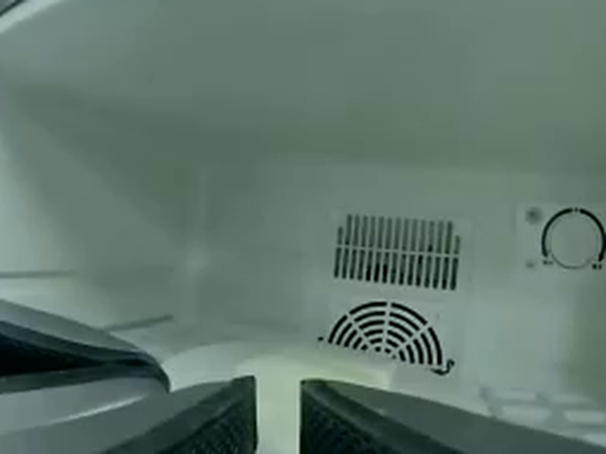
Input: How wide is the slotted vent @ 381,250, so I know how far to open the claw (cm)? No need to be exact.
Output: 5 centimeters
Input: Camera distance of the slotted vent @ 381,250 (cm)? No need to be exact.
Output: 26 centimeters
